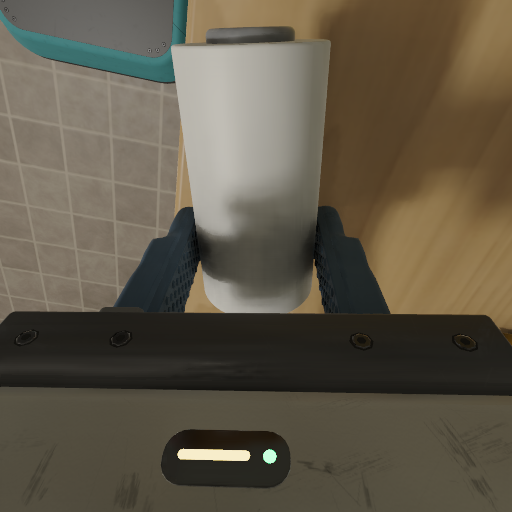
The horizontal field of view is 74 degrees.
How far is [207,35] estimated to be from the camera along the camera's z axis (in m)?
0.107

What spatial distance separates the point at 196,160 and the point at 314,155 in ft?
0.133

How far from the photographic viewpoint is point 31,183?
1.166m

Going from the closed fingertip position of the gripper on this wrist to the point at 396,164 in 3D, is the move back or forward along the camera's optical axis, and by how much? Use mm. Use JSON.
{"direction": "forward", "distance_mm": 42}

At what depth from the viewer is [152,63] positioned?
0.720m

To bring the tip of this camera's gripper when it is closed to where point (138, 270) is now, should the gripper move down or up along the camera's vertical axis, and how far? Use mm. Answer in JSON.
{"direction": "down", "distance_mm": 20}

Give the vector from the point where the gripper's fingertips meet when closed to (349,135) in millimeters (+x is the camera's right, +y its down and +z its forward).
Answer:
(53, -55, 33)

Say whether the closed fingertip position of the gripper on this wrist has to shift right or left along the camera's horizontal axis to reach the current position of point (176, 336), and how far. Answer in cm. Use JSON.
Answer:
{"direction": "left", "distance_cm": 1.8}

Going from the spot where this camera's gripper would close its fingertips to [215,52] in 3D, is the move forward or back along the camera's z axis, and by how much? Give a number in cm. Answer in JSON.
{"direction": "back", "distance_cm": 7.0}

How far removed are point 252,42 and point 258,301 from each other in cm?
9.1

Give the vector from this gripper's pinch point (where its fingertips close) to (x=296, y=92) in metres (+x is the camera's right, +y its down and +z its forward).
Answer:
(0.011, -0.034, -0.062)

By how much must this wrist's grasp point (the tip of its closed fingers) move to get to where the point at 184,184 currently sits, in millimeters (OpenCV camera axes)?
(-46, -30, 53)

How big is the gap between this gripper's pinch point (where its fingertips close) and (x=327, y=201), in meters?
0.075

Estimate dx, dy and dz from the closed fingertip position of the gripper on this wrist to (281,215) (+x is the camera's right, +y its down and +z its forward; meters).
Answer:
(0.008, 0.000, -0.042)

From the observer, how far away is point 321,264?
133 millimetres

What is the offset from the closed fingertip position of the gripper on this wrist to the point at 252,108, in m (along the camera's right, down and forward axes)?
(-0.002, -0.028, -0.063)

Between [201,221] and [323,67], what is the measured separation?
67mm

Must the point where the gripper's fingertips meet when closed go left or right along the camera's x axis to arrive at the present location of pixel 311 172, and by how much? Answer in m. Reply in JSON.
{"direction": "right", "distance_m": 0.019}

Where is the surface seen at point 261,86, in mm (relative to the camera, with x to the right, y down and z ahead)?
(2, -48, 97)

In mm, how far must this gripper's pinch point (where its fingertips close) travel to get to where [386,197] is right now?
100
